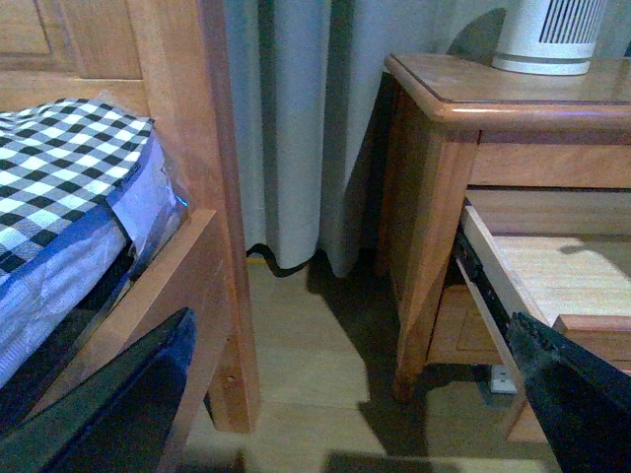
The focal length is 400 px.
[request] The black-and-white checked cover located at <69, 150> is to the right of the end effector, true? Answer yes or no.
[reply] no
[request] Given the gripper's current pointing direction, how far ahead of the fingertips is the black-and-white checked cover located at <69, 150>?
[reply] 20 cm
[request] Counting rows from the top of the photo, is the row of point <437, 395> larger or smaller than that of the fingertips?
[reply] larger
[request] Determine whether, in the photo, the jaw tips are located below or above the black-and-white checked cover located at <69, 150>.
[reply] below
